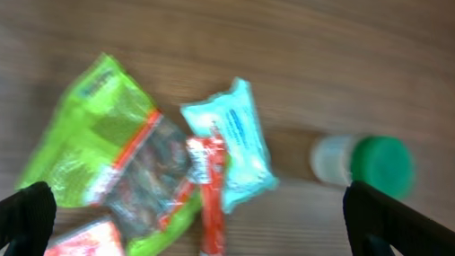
Query: Would shifting the teal packet @ x=227, y=110 a little to the left in the picture bring it closer to the green packet @ x=111, y=158 there?
Result: yes
Query: If you cut the photo vertically between the green packet @ x=111, y=158 and the teal packet @ x=227, y=110, would the teal packet @ x=227, y=110 be on the left-hand piece?
Result: no
